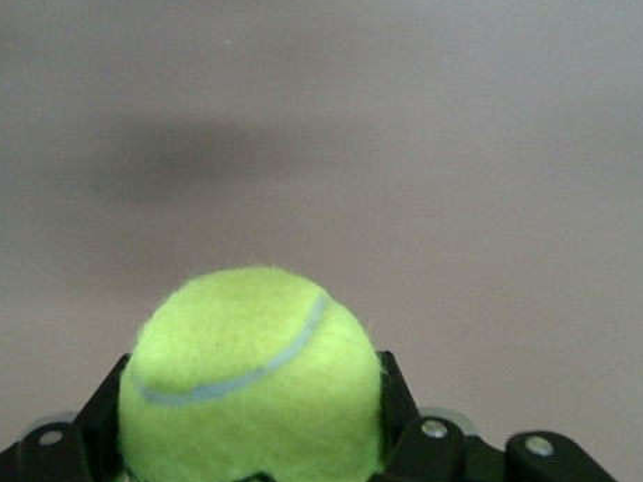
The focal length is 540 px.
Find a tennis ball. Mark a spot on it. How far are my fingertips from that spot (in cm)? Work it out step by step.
Where the fingertips would meet: at (257, 373), depth ≈ 16.4 cm
Tennis ball: at (254, 376), depth ≈ 10.9 cm
Forward = object depth - fingertip depth = 10.9 - 16.4 = -5.5 cm
Right of the fingertips ≈ 0.3 cm
Down from the fingertips ≈ -1.9 cm
Straight-line distance = sqrt(forward^2 + right^2 + down^2) = sqrt((-5.5)^2 + 0.3^2 + (-1.9)^2) = 5.8 cm
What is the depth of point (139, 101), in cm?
37.4
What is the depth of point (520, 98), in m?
0.35
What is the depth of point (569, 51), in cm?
33.5
